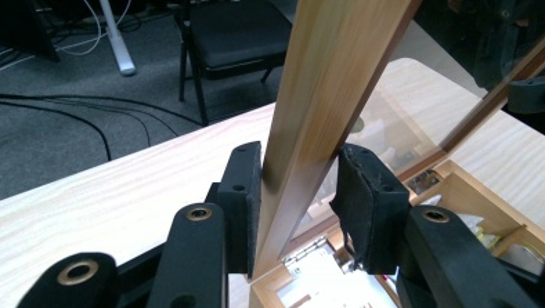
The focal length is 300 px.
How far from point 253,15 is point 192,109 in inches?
19.84

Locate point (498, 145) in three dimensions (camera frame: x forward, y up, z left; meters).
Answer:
(0.422, 0.012, -0.323)

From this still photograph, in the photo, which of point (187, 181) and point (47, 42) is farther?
point (47, 42)

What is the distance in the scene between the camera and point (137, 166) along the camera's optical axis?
1.150 feet

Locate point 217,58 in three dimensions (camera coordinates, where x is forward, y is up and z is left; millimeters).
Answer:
(921, 293, 167)

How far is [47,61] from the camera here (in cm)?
153.6

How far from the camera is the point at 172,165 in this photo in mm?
357

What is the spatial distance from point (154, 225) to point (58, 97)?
54.81 inches

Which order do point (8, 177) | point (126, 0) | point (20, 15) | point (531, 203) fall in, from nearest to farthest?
point (531, 203) < point (8, 177) < point (20, 15) < point (126, 0)

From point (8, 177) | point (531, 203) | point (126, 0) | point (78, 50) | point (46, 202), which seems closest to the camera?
point (46, 202)

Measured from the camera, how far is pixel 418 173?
0.274m

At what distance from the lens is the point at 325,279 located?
8.27 inches

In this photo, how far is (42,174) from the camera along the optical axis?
1076mm

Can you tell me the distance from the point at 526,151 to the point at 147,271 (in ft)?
1.720

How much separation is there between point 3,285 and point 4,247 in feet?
0.123

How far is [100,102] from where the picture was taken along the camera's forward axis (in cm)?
135.8

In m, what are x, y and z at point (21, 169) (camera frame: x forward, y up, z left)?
(1.083, -0.055, 0.906)

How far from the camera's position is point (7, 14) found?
122.1cm

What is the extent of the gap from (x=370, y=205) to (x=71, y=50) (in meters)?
1.995

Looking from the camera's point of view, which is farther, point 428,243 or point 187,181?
point 187,181

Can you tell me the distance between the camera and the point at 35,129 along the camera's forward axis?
47.93 inches

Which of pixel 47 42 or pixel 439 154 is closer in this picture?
pixel 439 154

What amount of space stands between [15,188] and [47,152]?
0.168 m
